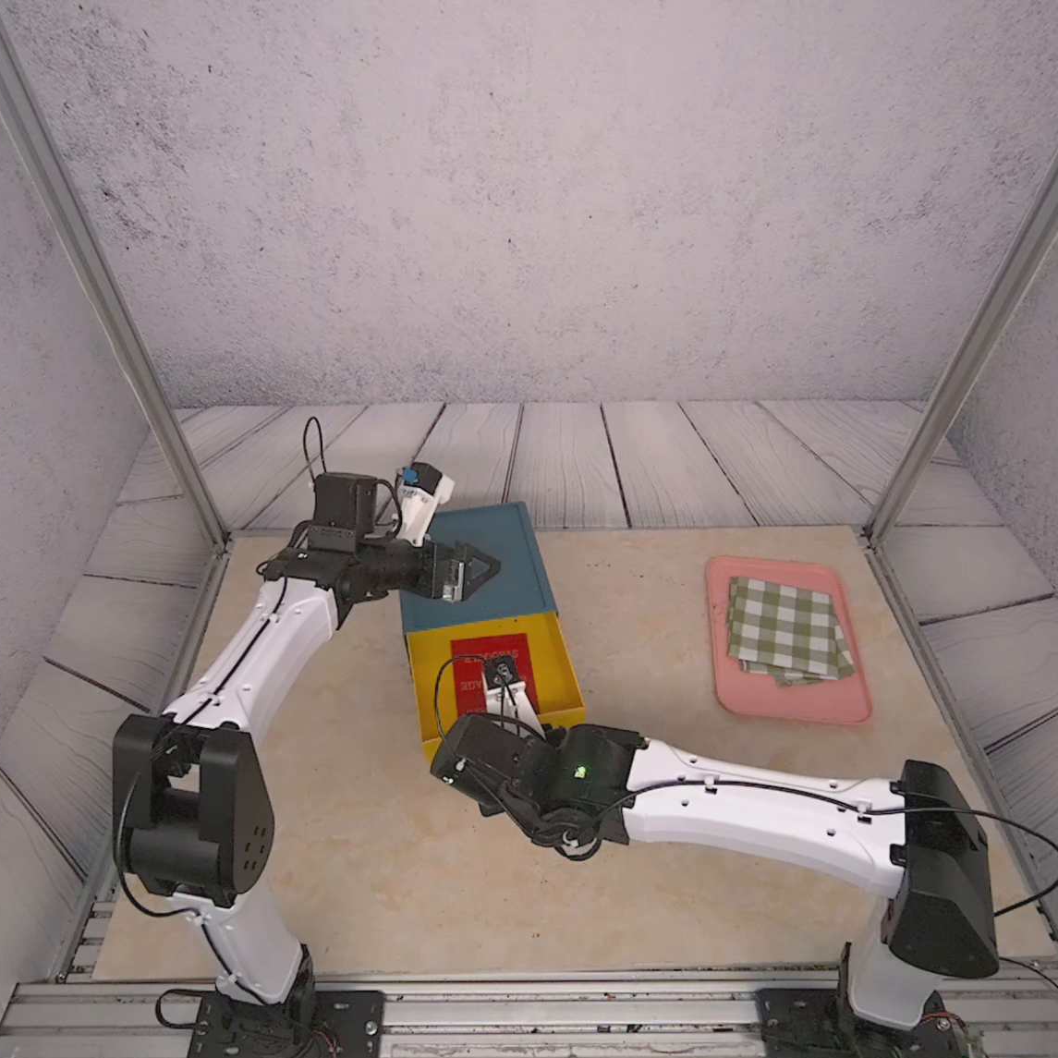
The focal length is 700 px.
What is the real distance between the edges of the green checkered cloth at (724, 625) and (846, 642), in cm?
18.3
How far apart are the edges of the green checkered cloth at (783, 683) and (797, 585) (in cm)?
17.8
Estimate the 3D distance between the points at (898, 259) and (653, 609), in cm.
58.4
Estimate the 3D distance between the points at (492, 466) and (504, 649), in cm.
40.5
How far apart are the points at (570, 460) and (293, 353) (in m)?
0.461
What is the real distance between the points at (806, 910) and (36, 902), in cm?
83.3
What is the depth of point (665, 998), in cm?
77.5
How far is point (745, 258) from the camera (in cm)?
91.6
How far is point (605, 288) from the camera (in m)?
0.945
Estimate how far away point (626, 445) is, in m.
1.145
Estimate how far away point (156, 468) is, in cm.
111.0
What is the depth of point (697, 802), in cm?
48.8
